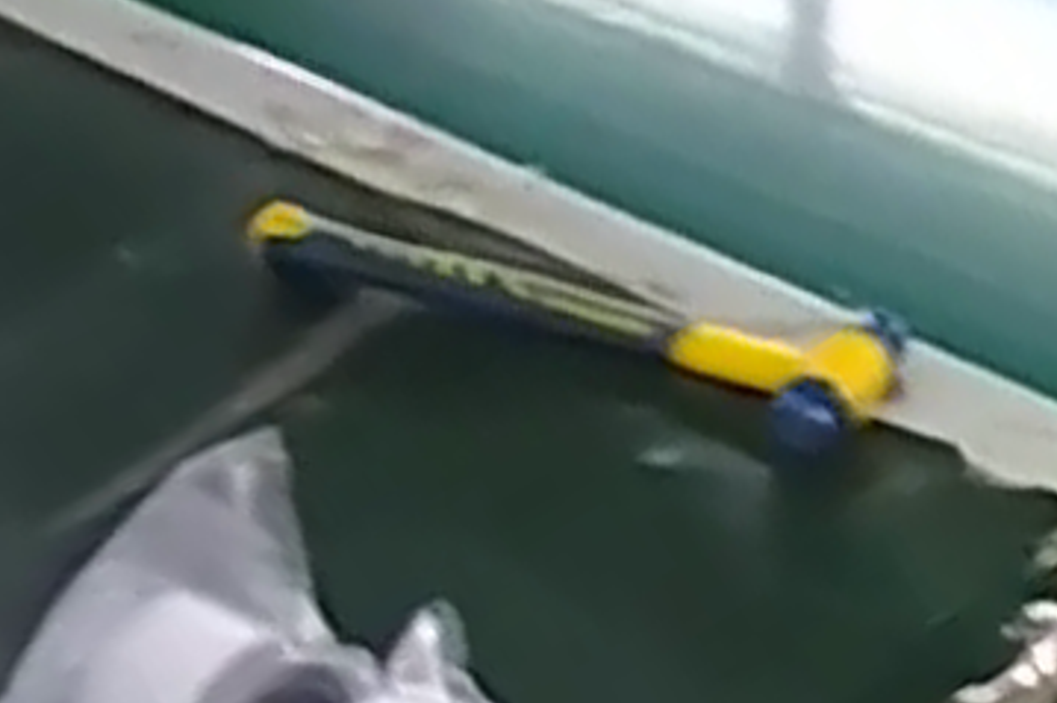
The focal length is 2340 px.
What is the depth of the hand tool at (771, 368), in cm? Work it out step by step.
Edge pixels: (263, 257), (900, 381)
Physical span across the line of sight ≈ 21.7 cm
Span in pixels = √((900 - 263)² + (381 - 257)²) = 649 px
Distance from the camera = focal length × physical span / span in pixels = 2340 × 21.7 / 649 = 78.2 cm
